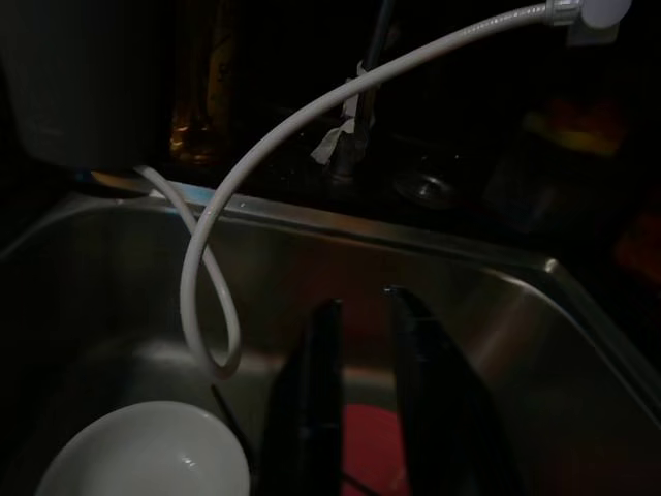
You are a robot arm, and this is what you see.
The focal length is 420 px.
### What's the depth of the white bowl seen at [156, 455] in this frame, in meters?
0.350 meters

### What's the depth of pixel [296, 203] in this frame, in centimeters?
41.6 centimeters

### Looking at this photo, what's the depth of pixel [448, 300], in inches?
17.4 inches

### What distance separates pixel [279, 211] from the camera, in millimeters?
405 millimeters

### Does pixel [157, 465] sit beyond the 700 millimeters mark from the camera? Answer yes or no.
no

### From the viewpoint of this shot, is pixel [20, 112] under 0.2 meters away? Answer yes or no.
no

